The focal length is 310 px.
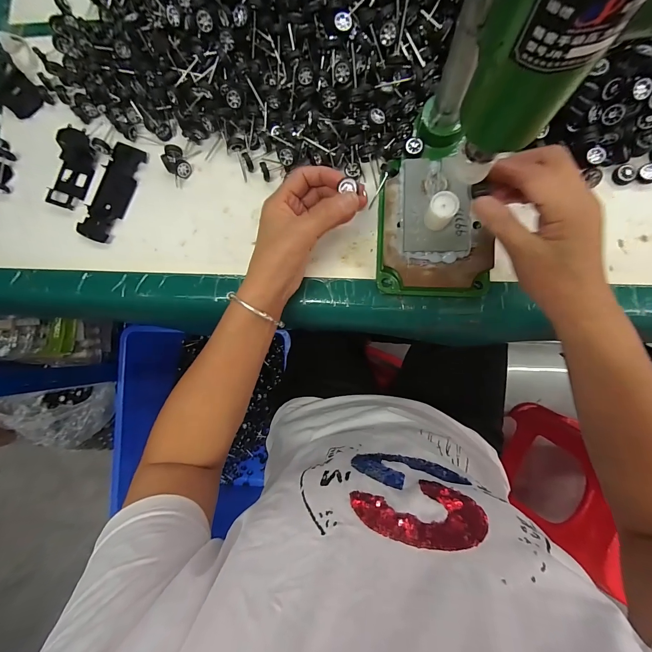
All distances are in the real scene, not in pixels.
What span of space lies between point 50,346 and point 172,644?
79.0 centimetres

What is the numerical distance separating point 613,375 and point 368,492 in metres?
0.211

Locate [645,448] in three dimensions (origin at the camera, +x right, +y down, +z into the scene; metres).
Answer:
(0.245, 0.094, 0.237)

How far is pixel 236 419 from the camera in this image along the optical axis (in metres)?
0.329

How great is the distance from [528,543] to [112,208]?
0.528 metres

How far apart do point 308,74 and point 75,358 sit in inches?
33.68

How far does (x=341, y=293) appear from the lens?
0.353 metres

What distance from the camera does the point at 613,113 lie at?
0.295 metres

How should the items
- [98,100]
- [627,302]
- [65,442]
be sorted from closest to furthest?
[627,302], [98,100], [65,442]

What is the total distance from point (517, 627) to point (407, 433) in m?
0.207

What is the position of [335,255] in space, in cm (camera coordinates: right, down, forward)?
(1.1, -8.1, 35.3)

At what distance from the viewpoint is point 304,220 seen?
276 mm

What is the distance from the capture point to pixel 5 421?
920 millimetres

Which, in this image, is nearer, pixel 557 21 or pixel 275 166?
pixel 557 21

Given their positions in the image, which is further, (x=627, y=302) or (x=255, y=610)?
(x=627, y=302)

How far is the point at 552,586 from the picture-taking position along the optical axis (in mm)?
184

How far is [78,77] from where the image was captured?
1.291 feet

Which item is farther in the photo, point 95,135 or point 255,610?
point 95,135

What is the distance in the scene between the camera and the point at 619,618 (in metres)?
0.173

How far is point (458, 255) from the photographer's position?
12.07 inches

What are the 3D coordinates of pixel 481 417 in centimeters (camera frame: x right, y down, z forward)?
(27.8, 16.3, 55.1)

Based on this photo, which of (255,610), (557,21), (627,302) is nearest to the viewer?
(557,21)

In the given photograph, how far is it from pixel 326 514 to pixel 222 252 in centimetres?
29.6
